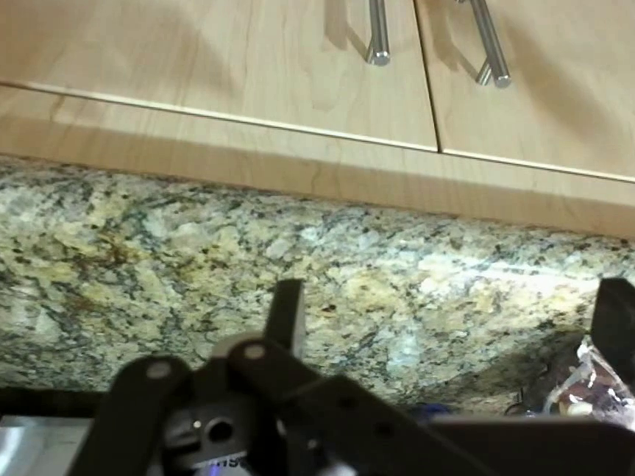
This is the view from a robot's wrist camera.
Input: please estimate depth for the spot at [387, 229]
Output: Roughly 271mm
Input: Find the depth of the door at [42, 446].
Output: Roughly 364mm
Input: How much extra distance from the camera does the spot at [541, 266] have compared with the spot at [516, 456]?
Output: Roughly 200mm
Input: what's the gap in depth from the spot at [359, 333] to the spot at [486, 399]
Output: Roughly 86mm
Input: Which of the spot at [566, 463] or the spot at [202, 378] is the shorter distance from the camera?
Output: The spot at [566, 463]
